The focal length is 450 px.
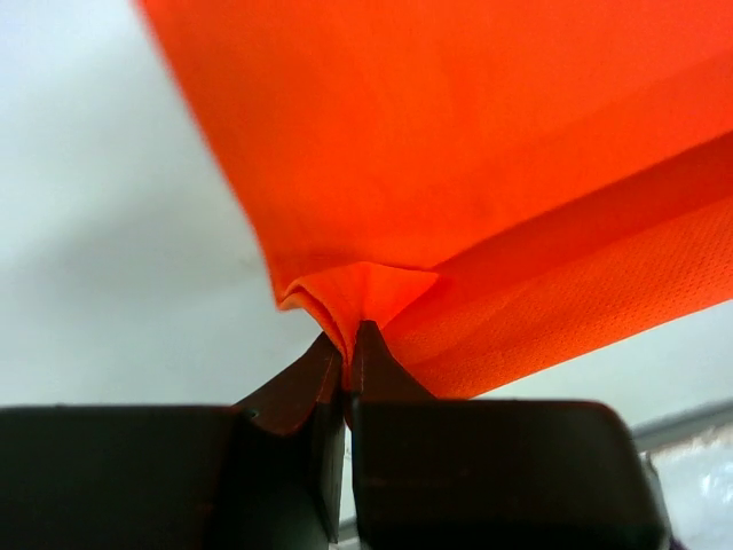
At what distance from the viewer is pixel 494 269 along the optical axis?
0.166m

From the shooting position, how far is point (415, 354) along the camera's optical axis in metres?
0.155

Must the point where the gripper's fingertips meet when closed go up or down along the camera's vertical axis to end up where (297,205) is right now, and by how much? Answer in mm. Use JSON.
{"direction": "up", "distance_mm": 45}

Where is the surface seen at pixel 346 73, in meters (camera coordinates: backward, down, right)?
(-0.151, -0.070, -0.007)

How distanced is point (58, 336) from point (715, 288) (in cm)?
26.6

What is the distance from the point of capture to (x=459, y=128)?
16.1 cm

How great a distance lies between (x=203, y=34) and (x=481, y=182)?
109mm

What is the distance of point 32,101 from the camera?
0.506ft

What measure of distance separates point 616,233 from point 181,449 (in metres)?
0.161

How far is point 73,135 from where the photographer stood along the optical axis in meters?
0.160

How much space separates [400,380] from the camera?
91mm

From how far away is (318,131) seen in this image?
160 millimetres

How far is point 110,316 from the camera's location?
0.202 metres

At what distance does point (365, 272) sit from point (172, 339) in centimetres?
10.2

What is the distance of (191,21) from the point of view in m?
0.142

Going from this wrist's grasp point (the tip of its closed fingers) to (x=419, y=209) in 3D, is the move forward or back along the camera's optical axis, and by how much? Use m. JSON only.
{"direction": "forward", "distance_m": 0.024}

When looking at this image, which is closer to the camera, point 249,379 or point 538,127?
point 538,127

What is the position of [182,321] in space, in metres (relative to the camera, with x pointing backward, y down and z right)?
(-0.204, 0.019, -0.085)

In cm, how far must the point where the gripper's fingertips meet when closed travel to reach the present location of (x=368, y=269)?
3.4

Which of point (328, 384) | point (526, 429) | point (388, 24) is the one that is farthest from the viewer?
point (388, 24)

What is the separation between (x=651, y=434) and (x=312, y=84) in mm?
251

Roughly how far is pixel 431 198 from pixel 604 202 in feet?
0.212

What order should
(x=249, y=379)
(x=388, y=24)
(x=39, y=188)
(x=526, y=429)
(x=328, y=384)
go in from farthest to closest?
(x=249, y=379)
(x=39, y=188)
(x=388, y=24)
(x=328, y=384)
(x=526, y=429)

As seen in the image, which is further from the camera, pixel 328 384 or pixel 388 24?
pixel 388 24

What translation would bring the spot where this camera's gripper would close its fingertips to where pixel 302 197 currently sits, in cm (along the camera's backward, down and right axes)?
(-2.2, -4.8, -1.9)

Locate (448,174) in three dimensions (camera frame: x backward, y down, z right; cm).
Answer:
(-16.8, -4.0, 3.0)

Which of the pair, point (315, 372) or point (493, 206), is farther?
point (493, 206)
